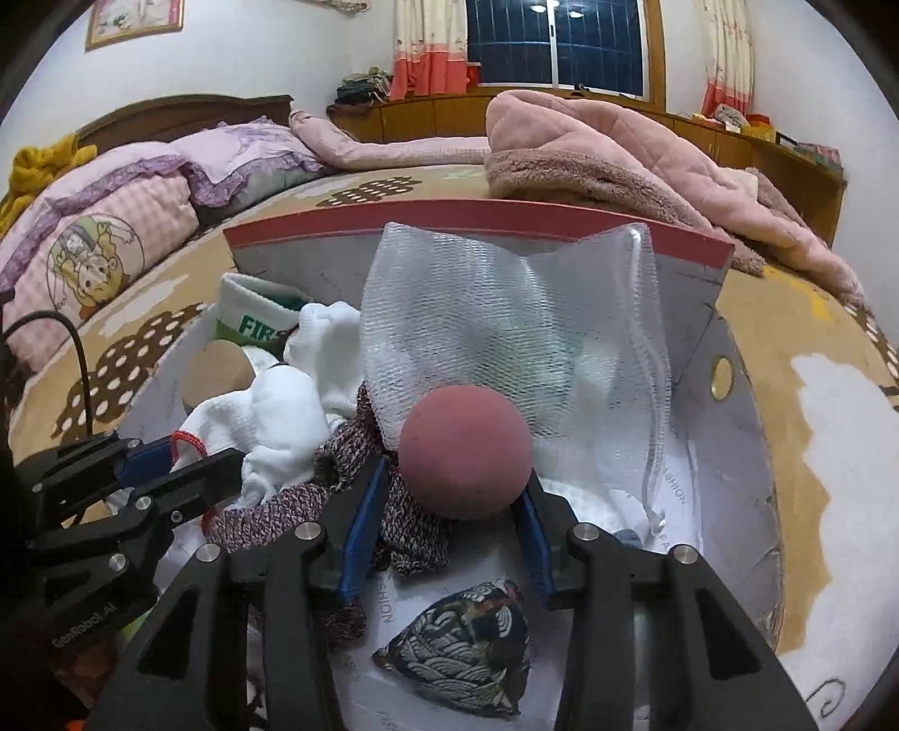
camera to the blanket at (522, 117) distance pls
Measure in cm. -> Approximately 33.7 centimetres
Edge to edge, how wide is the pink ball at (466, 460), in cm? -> Approximately 3.6 centimetres
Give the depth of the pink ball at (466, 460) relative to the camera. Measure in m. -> Approximately 0.086 metres
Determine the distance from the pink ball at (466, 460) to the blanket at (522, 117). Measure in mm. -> Approximately 438 millimetres
